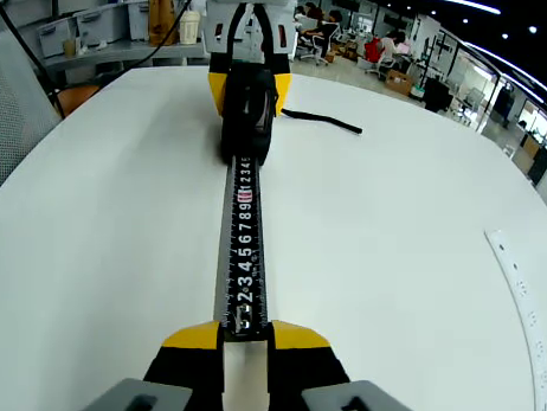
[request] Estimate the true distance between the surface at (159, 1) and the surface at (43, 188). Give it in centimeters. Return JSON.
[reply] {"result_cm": 97}
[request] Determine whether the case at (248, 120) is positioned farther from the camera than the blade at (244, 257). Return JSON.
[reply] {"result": true}
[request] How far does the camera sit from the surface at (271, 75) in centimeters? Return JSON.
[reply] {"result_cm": 21}
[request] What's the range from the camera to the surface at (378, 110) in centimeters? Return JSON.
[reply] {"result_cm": 43}
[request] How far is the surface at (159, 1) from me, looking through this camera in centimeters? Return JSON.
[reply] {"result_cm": 67}
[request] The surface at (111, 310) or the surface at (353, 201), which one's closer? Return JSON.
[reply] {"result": "surface at (111, 310)"}
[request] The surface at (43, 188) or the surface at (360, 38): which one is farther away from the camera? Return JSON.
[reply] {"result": "surface at (360, 38)"}
